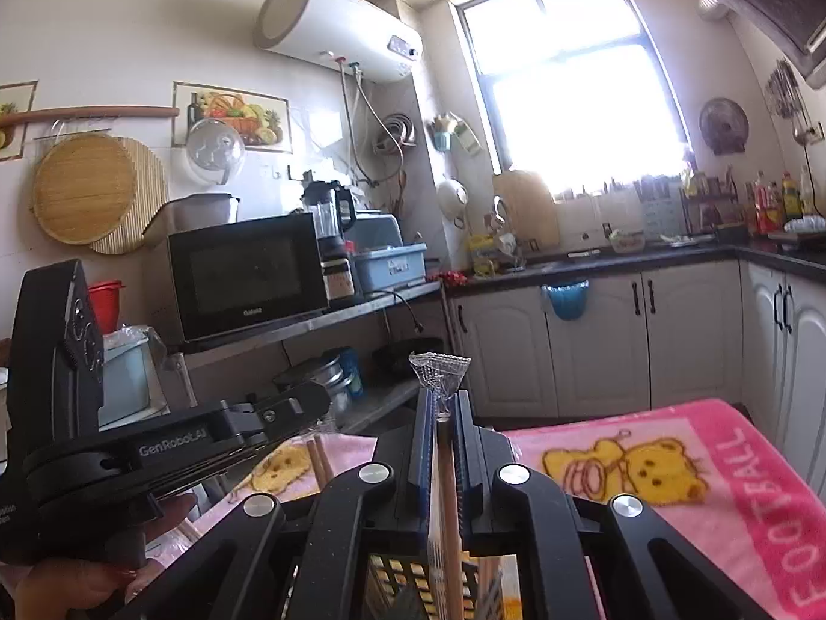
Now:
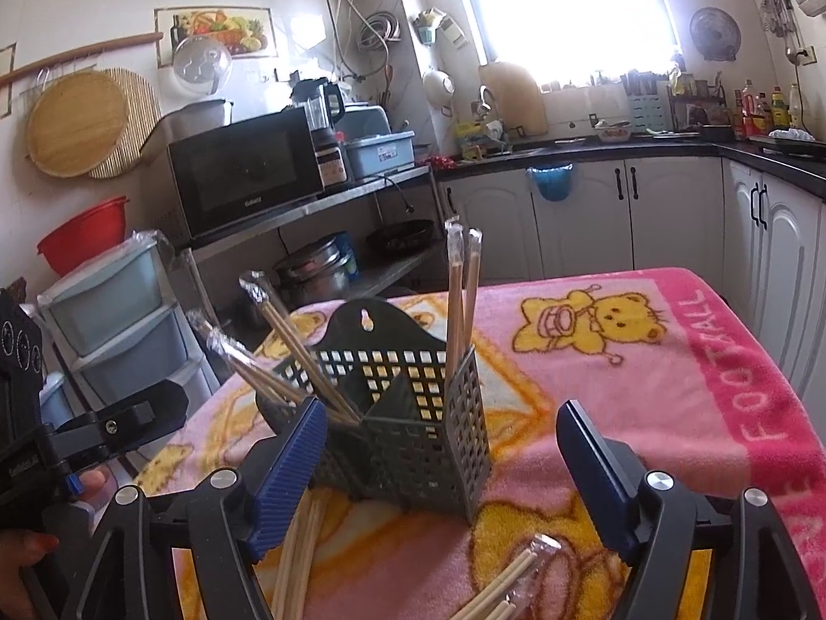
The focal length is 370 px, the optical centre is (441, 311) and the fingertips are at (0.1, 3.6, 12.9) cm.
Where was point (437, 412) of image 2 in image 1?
out of view
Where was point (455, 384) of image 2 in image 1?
out of view
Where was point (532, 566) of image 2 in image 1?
out of view
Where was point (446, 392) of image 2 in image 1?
out of view
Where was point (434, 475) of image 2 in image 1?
out of view
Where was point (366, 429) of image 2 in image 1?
out of view
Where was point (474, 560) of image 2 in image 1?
out of view
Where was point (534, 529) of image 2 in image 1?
out of view
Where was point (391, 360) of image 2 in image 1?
[394, 568]
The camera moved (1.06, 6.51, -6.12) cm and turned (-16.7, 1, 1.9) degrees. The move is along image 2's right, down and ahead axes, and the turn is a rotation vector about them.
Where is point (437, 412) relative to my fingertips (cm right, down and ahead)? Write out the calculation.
Match in image 1: out of view, so can't triangulate
Depth: about 30.5 cm
Right of the camera: about -0.3 cm
Down from the camera: about 8.5 cm
Offset = (right, down, depth) - fingertips = (-0.3, 8.5, 30.5) - (0.1, 3.6, 12.9) = (-0.4, 4.9, 17.6) cm
Between the fingers? no
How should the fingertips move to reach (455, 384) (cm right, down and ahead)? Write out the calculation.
Match in image 1: out of view, so can't triangulate
Depth: about 23.2 cm
Right of the camera = (x - centre x) * depth / focal length = (455 - 441) * 23.2 / 370 = 0.9 cm
Down from the camera = (y - centre y) * depth / focal length = (384 - 311) * 23.2 / 370 = 4.6 cm
Offset = (right, down, depth) - fingertips = (0.9, 4.6, 23.2) - (0.1, 3.6, 12.9) = (0.8, 1.0, 10.3) cm
Between the fingers? no
